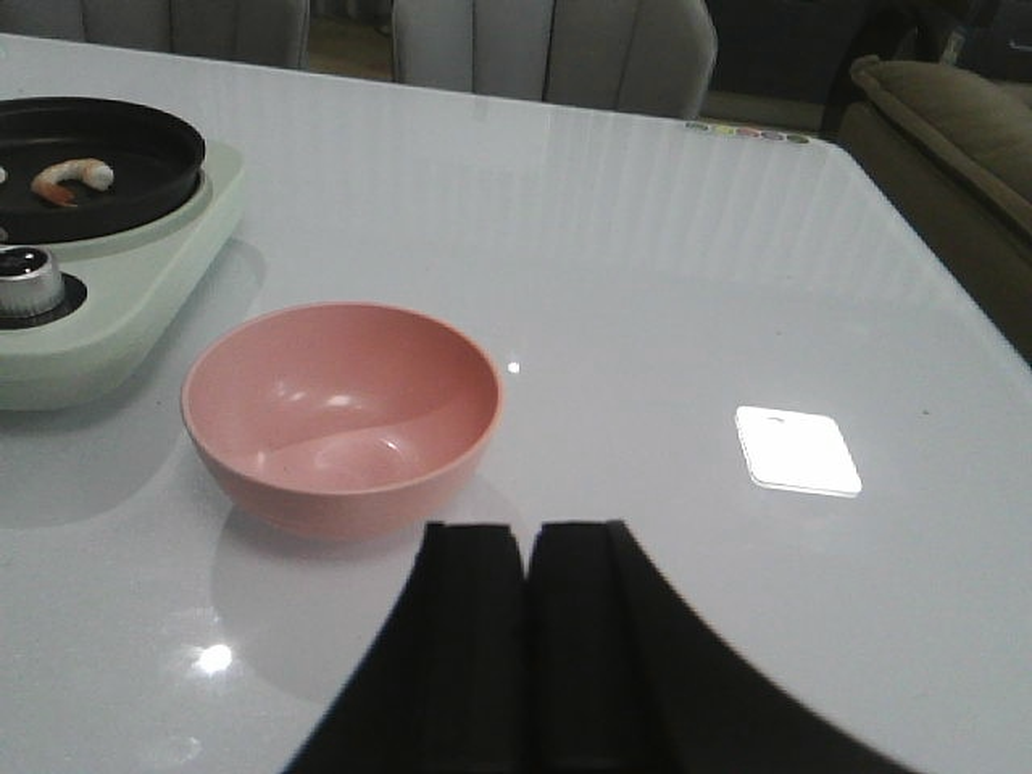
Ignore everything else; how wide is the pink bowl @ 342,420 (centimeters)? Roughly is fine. Around 13 cm.
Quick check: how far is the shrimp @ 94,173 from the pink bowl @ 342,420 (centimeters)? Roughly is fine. Around 22 cm.
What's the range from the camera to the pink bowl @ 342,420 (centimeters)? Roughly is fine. Around 39 cm.
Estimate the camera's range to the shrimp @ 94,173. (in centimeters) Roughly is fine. Around 47 cm.
